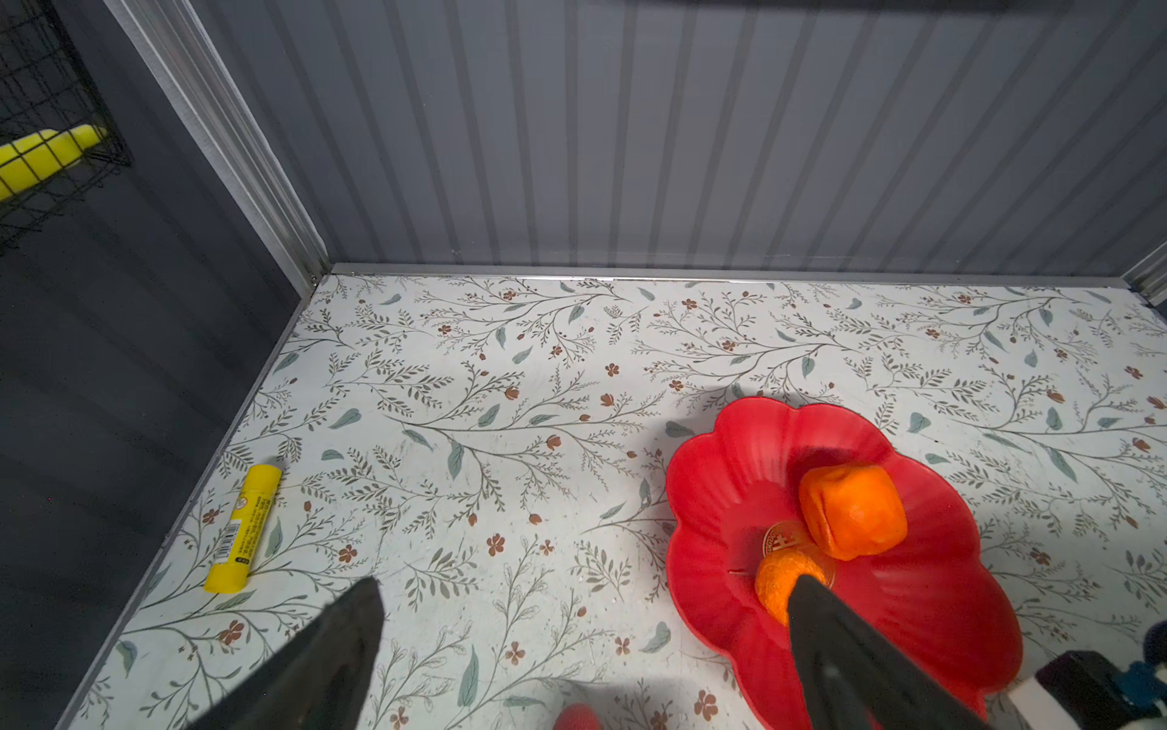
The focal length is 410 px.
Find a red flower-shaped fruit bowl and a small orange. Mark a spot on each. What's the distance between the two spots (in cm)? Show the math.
Red flower-shaped fruit bowl: pixel (926, 591), depth: about 32.5 cm
Small orange: pixel (788, 564), depth: about 31.1 cm
Gap across the image: about 12.0 cm
Depth gap = 32.5 - 31.1 = 1.4 cm
Total distance = sqrt(gap across the image^2 + depth gap^2) = sqrt(12.0^2 + 1.4^2) = 12.1 cm
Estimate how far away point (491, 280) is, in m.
0.558
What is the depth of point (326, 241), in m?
0.585
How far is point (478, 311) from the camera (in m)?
0.523
